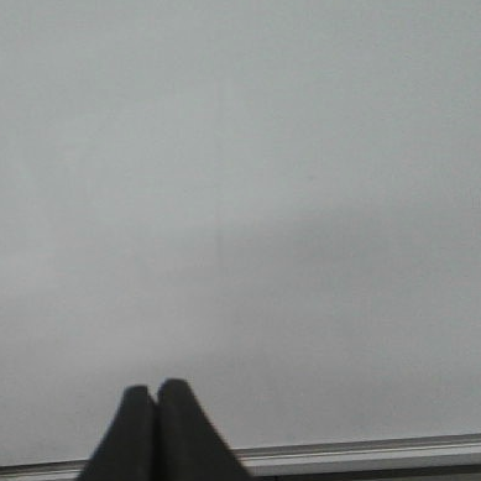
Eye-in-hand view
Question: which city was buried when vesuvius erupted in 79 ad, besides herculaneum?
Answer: pompeii

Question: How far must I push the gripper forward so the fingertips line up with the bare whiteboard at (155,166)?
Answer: Roughly 0.129 meters.

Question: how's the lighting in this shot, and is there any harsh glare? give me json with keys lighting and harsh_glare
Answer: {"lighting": "soft and a bit dim", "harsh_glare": false}

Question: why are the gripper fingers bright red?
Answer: they aren't red, they're dark grey or black.

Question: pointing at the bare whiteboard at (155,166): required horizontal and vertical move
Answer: I'd say 0.000 meters to the left and 0.025 meters up.

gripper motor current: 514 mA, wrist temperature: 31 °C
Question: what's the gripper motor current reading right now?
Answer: the gripper motor current is 514 mA.

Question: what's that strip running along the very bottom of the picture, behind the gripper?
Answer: a silvery metal-looking edge

